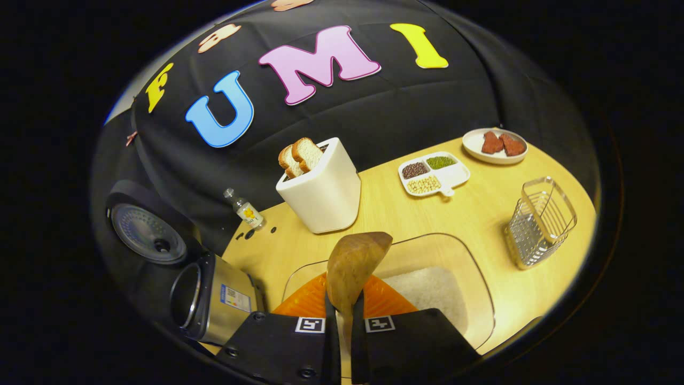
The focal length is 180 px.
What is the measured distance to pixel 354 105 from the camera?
1.642 feet

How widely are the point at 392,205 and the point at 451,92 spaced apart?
61.4 centimetres

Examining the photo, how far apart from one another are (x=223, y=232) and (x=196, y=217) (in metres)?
0.191

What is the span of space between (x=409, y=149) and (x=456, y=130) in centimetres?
26.3

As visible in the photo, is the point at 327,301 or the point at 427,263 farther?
the point at 427,263

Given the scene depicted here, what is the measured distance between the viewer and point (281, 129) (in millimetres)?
528

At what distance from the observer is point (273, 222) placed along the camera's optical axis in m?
0.541

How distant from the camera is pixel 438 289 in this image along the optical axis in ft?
0.547

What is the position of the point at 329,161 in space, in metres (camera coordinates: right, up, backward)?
(-0.027, 0.078, -0.329)

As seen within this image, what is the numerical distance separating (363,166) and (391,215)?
343 mm

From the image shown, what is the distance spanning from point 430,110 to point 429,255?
595 mm

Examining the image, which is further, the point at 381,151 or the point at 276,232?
the point at 381,151

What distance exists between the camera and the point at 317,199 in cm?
32.5

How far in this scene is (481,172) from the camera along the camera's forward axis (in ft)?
1.000

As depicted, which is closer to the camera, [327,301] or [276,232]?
[327,301]

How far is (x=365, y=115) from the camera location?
1.728ft

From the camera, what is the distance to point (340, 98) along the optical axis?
1.585 ft

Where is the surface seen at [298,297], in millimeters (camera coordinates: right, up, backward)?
(-28, -71, -88)

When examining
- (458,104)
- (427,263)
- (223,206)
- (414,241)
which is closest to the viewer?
(427,263)

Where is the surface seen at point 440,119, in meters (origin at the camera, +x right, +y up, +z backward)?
(0.387, 0.349, -0.546)

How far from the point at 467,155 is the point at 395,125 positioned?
11.34 inches

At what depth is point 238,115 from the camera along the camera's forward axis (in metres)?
0.462

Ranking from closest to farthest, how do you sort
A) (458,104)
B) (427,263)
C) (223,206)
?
(427,263) → (458,104) → (223,206)
